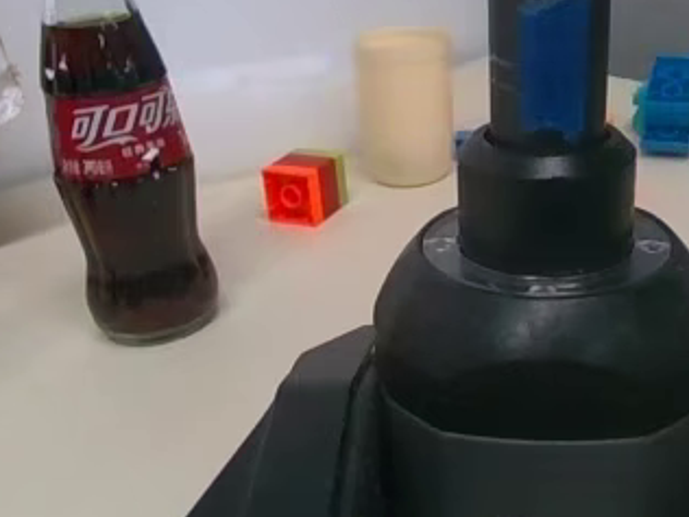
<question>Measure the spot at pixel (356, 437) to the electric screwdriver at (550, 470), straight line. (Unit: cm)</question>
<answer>1.7</answer>
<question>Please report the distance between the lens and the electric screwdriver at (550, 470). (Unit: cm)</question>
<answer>7.2</answer>
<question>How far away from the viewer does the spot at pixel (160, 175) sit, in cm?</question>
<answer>37.7</answer>
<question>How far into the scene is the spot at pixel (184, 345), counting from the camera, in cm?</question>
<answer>39.8</answer>
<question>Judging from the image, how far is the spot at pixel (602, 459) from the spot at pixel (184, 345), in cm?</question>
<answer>34.1</answer>
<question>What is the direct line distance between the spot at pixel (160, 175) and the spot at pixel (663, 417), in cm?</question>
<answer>32.7</answer>
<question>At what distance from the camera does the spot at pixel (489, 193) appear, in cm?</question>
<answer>7.4</answer>
